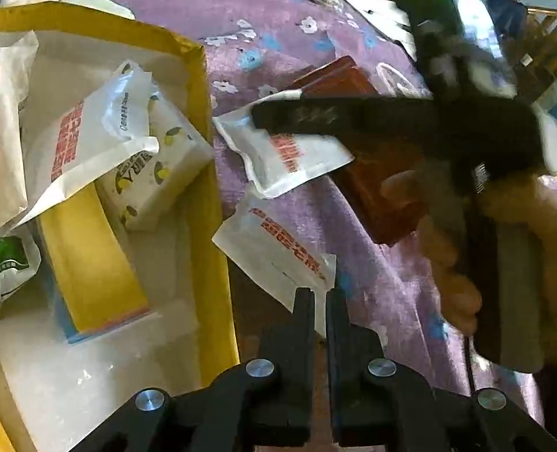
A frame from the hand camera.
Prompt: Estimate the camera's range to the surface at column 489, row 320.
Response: 14.7 cm

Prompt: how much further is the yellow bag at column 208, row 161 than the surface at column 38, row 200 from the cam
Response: 5.2 cm

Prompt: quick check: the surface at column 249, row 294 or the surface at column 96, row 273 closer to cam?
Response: the surface at column 96, row 273

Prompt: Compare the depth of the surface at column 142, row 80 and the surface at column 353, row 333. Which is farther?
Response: the surface at column 142, row 80

